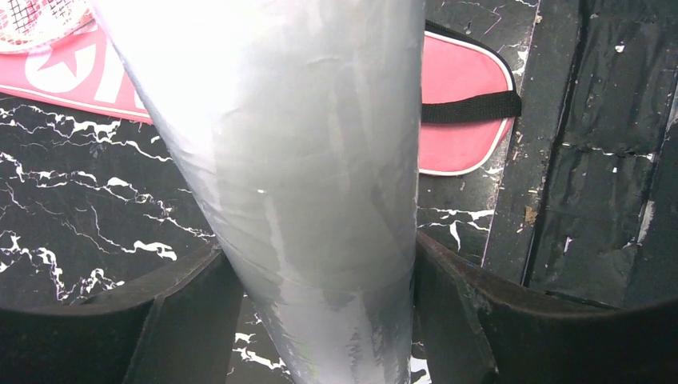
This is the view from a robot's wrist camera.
Measured from the camera, the closer of the spot at (447, 180) and the spot at (38, 223) is the spot at (447, 180).
Measured from the camera, the spot at (325, 126) is 0.065 m away.
The vector from the spot at (325, 126) to the spot at (38, 223) has a length of 0.465 m.
Seen from the camera, the spot at (88, 139) lies at a depth of 0.371 m.
The spot at (447, 180) and the spot at (88, 139) sit about 0.372 m from each other.
As far as I can tell, the spot at (484, 149) is 0.252 m from the camera.
